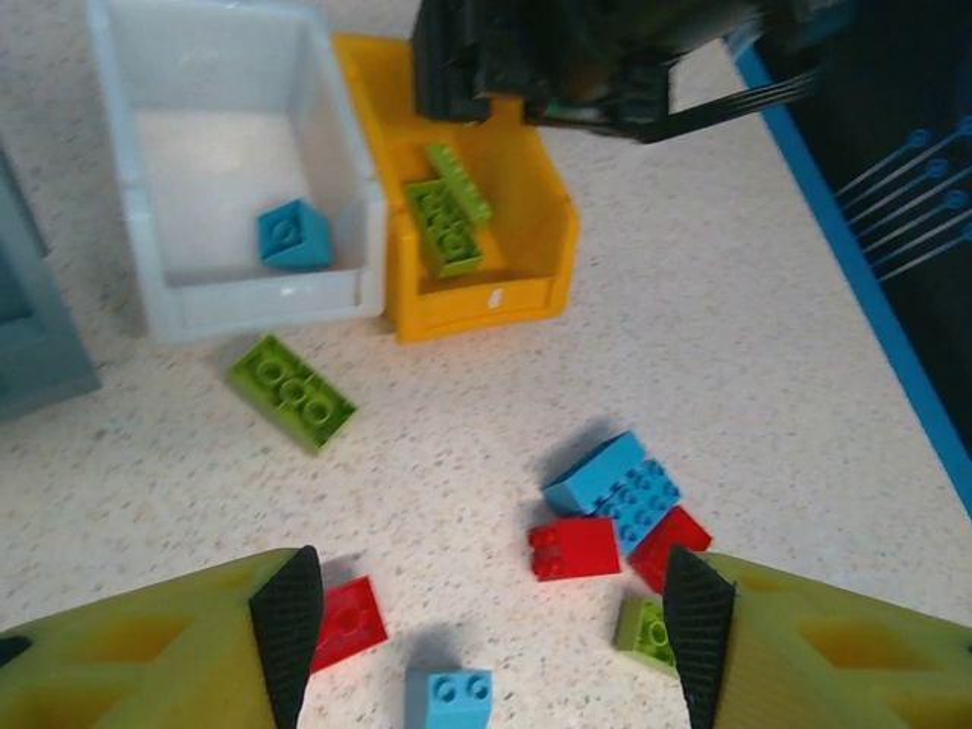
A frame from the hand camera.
> Were the lime green square brick at (271, 375) and the small blue studded plastic brick at (441, 699) swapped, would the camera then see the small blue studded plastic brick at (441, 699) to the left or right of the lime green square brick at (271, 375)?
A: right
B: left
B: left
> Imagine showing someone this image flipped left-to-right; which object would they see farther right, the red frame-shaped lego at (676, 530) or the small blue studded plastic brick at (441, 699)?
A: the red frame-shaped lego
B: the small blue studded plastic brick
B: the small blue studded plastic brick
> To hold on to the red frame-shaped lego at (676, 530) with a single half-width crop, which side should I cut away, right or left?
A: right
B: left
B: left
